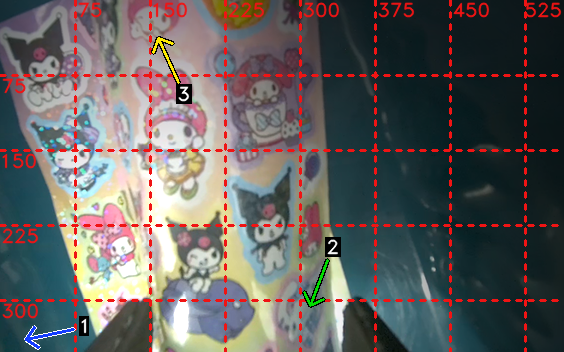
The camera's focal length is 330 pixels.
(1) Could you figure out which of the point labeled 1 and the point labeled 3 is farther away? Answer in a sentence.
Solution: Between the point labeled 1 and the point labeled 3, the greater distance from the camera belongs to the point labeled 1.
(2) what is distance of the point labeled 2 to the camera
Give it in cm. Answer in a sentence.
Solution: The z-distance from the camera to the point labeled 2 is 10.0 centimeters.
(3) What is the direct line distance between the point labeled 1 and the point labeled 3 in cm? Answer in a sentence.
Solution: The 3D distance between the point labeled 1 and the point labeled 3 comes to 11.1 centimeters.
